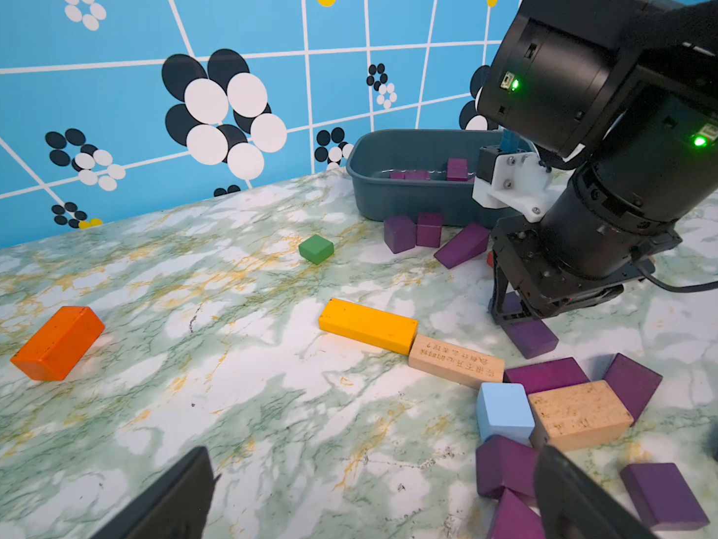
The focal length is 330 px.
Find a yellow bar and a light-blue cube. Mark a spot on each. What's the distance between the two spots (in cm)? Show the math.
Yellow bar: at (368, 327), depth ≈ 30.5 cm
Light-blue cube: at (503, 410), depth ≈ 22.7 cm
Difference in the image plane ≈ 10.2 cm
Depth difference = 30.5 − 22.7 = 7.8 cm
Straight-line distance = √(difference in the image plane² + depth difference²) = √(10.2² + 7.8²) = 12.8 cm
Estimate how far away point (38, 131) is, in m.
0.408
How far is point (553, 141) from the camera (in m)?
0.174
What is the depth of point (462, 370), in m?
0.269
